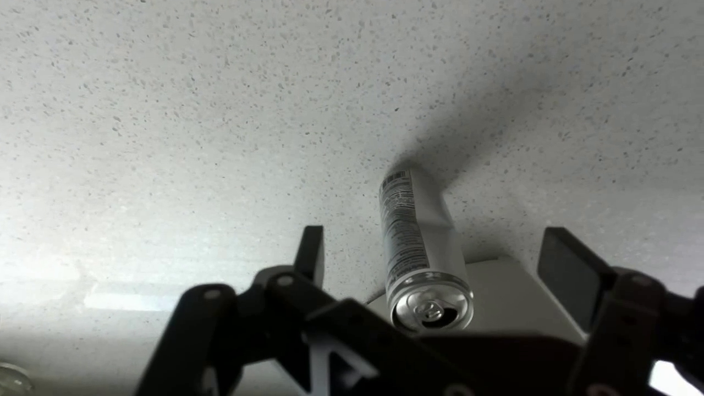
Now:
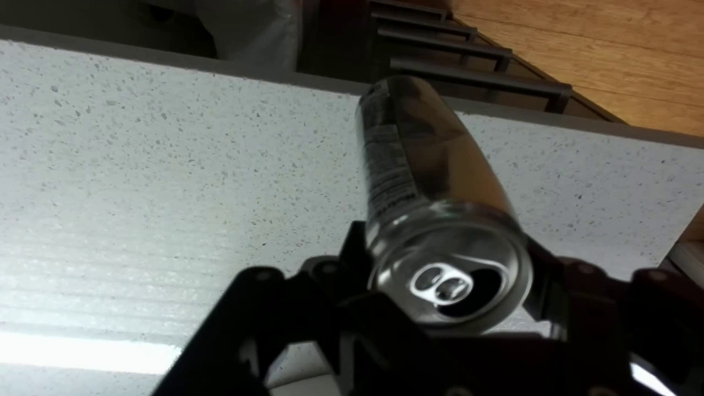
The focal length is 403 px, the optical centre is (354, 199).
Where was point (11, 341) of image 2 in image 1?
[146, 247]
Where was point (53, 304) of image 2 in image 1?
[186, 200]
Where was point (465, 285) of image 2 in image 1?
moved
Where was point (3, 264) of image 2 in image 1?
[141, 155]
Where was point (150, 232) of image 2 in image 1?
[283, 104]
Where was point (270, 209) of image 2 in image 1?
[406, 64]
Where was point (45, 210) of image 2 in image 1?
[183, 87]
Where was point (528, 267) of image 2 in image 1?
on the gripper
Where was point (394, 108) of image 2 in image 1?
moved
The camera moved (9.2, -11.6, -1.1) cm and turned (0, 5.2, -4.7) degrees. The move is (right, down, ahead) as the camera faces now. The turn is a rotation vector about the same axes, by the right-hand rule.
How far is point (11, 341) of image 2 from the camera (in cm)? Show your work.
Match in image 1: (146, 247)
Lens distortion: small
Corrected for the turn = (146, 247) rotated by (0, -5.2, 4.7) degrees = (94, 230)
Parallax in y = 230 - 341 = -111 px
Pixels from centre = 230 - 199 = 31 px
Depth = (focal length * move down - pixels from centre * move ahead) / parallax = (403 * (-11.6) - 31 * (-1.1)) / (-111) = (-4674.8 - (-34.1)) / (-111) = -4640.7 / (-111) = 41.8 cm
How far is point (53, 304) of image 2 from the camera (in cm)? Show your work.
Match in image 1: (186, 200)
Lens distortion: small
Corrected for the turn = (186, 200) rotated by (0, -5.2, 4.7) degrees = (142, 184)
Parallax in y = 184 - 304 = -120 px
Pixels from centre = 184 - 199 = -15 px
Depth = (focal length * move down - pixels from centre * move ahead) / parallax = (403 * (-11.6) - (-15) * (-1.1)) / (-120) = (-4674.8 - 16.5) / (-120) = -4691.3 / (-120) = 39.1 cm
